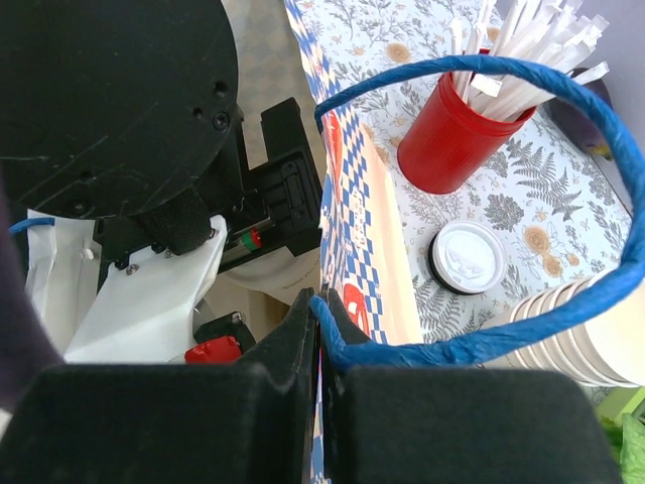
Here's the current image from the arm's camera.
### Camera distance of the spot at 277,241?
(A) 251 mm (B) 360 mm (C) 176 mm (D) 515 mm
(C) 176 mm

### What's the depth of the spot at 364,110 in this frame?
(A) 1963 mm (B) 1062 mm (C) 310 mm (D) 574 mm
(D) 574 mm

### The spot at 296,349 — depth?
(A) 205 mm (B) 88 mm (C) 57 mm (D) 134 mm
(B) 88 mm

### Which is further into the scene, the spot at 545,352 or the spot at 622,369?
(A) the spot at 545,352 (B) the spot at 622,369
(A) the spot at 545,352

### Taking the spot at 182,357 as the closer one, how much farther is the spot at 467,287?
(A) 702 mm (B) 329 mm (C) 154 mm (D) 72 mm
(B) 329 mm

